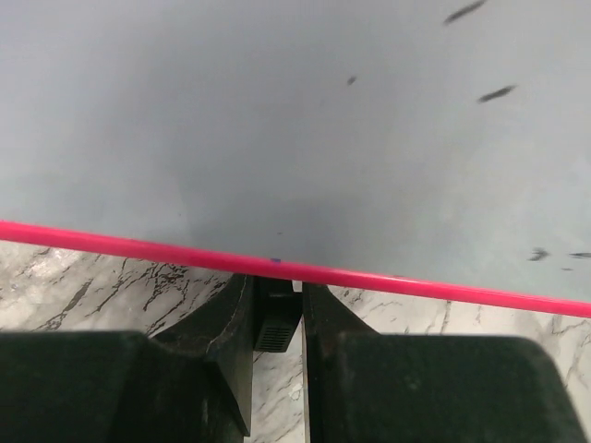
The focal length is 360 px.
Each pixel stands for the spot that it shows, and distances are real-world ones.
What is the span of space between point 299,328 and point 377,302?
0.04 m

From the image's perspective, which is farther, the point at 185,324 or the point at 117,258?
the point at 117,258

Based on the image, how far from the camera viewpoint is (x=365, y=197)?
105mm

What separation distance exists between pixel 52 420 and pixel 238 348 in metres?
0.07

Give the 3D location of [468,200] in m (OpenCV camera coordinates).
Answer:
(0.052, -0.008, 0.109)

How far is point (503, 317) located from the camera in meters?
0.22

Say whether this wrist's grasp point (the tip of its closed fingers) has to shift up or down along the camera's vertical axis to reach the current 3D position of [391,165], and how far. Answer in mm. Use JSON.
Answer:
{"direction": "up", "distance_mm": 36}

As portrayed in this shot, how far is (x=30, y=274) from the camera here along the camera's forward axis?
0.12m

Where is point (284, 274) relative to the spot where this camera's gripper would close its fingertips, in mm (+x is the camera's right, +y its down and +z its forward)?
(2, -4, -39)

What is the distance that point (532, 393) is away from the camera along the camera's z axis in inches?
1.22

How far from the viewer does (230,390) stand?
8.2cm

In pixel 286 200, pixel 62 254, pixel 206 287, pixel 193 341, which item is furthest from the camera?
pixel 206 287

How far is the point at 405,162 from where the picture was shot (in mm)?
103

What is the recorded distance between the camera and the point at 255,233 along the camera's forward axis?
0.10 metres

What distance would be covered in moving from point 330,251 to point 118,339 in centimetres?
7.8

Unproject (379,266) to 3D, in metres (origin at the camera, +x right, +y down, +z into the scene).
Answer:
(0.026, 0.013, 0.114)

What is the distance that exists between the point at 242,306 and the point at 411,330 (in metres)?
0.12

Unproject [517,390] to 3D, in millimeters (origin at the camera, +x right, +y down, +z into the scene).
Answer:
(19, 14, 31)

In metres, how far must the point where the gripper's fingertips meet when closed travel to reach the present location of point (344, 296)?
0.04

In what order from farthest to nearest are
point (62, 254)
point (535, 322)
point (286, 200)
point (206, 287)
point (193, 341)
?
point (535, 322)
point (206, 287)
point (62, 254)
point (286, 200)
point (193, 341)

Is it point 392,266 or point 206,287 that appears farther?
point 206,287

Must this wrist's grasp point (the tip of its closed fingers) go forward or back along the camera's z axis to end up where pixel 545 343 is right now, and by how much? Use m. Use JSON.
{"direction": "forward", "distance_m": 0.085}

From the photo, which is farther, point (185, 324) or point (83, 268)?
point (83, 268)

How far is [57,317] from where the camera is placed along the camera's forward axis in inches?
4.90

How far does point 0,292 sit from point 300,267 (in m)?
0.10

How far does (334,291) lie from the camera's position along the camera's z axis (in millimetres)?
170
